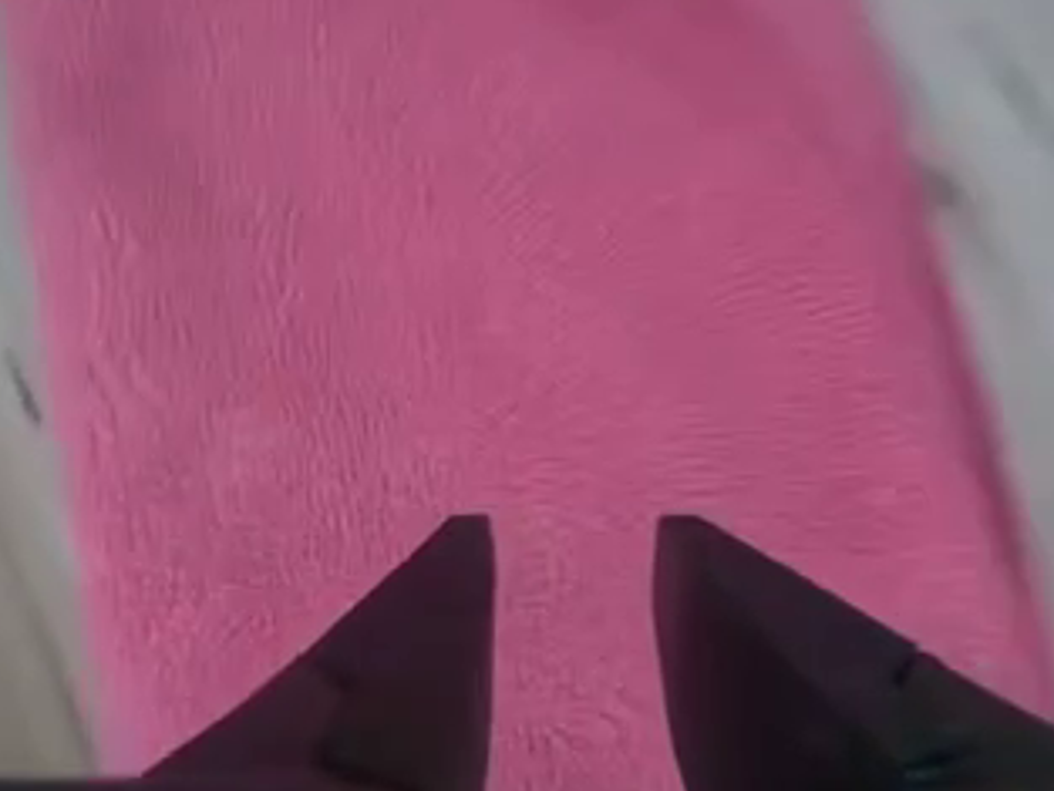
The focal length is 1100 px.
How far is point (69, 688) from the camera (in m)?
0.198
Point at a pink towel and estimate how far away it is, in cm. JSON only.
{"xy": [476, 196], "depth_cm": 19.7}
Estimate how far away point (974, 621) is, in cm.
17.2
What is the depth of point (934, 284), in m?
0.180
